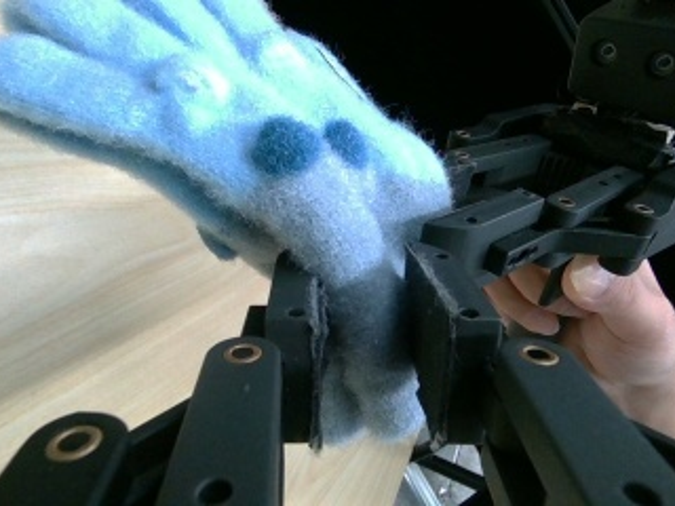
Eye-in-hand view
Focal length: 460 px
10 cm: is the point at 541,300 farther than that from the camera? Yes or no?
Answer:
Yes.
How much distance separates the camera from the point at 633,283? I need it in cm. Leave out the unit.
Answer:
16.6
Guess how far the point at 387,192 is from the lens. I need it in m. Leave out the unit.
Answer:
0.096
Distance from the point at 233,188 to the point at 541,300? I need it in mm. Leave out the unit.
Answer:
137
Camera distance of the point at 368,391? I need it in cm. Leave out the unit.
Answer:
8.7
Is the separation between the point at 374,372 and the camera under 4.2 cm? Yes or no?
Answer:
No.
